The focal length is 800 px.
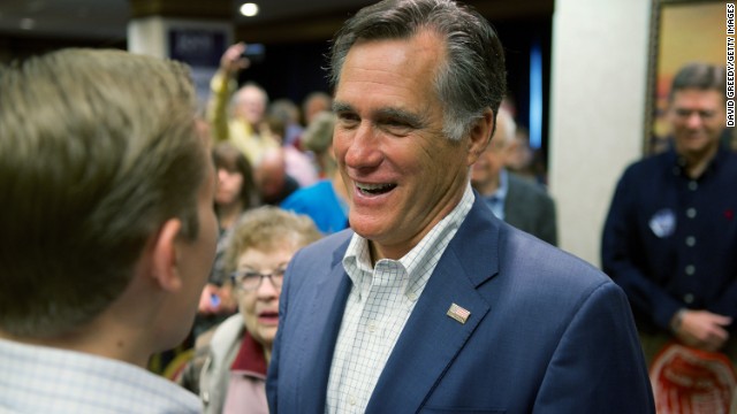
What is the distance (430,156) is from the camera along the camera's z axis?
1.63 metres

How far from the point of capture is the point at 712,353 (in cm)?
309

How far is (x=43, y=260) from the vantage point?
34.4 inches

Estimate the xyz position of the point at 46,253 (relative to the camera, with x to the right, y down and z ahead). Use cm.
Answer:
(-35, 5, 87)

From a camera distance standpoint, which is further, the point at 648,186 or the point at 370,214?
the point at 648,186

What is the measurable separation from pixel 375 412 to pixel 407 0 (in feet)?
2.74

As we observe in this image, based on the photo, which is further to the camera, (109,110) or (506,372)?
(506,372)

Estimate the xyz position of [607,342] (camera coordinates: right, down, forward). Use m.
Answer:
(0.43, 0.24, 1.44)

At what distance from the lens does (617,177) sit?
4301 mm

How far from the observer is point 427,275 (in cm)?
164

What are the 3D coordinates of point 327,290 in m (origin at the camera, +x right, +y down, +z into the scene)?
(-0.09, 0.19, 1.79)

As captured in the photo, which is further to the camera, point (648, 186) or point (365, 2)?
point (365, 2)

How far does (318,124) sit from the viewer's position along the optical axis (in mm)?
5172

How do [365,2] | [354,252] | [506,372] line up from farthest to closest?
[365,2], [354,252], [506,372]

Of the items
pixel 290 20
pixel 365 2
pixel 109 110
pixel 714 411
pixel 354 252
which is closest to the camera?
pixel 109 110

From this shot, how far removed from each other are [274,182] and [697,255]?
289cm

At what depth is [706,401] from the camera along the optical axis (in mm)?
3070

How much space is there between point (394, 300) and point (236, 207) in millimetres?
2451

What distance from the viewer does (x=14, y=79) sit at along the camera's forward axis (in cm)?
90

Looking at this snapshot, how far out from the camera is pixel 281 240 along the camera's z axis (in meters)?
2.43

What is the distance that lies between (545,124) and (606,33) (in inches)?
362

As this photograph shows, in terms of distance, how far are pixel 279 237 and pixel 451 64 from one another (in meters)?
1.01

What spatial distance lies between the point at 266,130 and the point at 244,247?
5050mm
